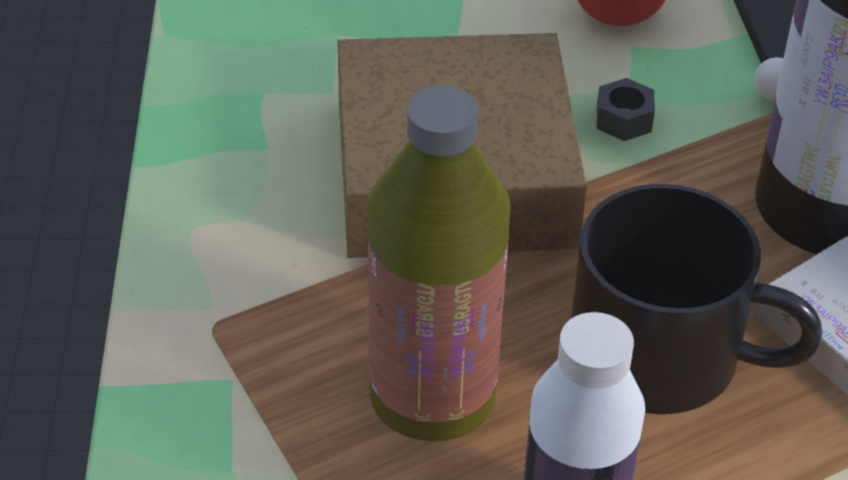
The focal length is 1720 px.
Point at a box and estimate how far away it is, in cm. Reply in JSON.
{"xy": [507, 125], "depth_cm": 92.4}
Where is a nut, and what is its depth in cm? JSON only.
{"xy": [625, 99], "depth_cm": 100.6}
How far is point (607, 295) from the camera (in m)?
0.809
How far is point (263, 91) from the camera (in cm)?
101.6
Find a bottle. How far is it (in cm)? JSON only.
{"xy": [586, 406], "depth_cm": 70.8}
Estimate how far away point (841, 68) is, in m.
0.842
